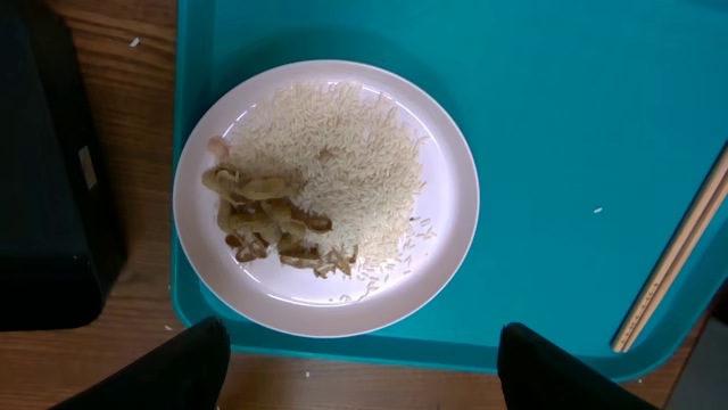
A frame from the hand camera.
Operator: closer to camera: the surface at (x=420, y=165) or the surface at (x=180, y=23)?
Robot: The surface at (x=180, y=23).
Operator: Which is closer to where the photo was taken from, the surface at (x=121, y=358) or the surface at (x=294, y=50)?
Robot: The surface at (x=294, y=50).
Operator: Which one is deeper in the image, the surface at (x=247, y=293) or the surface at (x=429, y=65)?
Robot: The surface at (x=247, y=293).
Operator: How far does the camera sit from the surface at (x=594, y=218)? A rough figure will do. Say it as you would aloud.
Robot: Twenty-seven centimetres.
Operator: How far would I have to move to get from the surface at (x=429, y=65) to the surface at (x=420, y=165) in a straight line? A rough figure will do. Say it as you would aloud.
Robot: Six centimetres.
Operator: Quick check: how far is the surface at (x=294, y=50) from the surface at (x=594, y=218)? A rough figure will do. Say it as you would aloud.
Robot: Twenty-four centimetres.
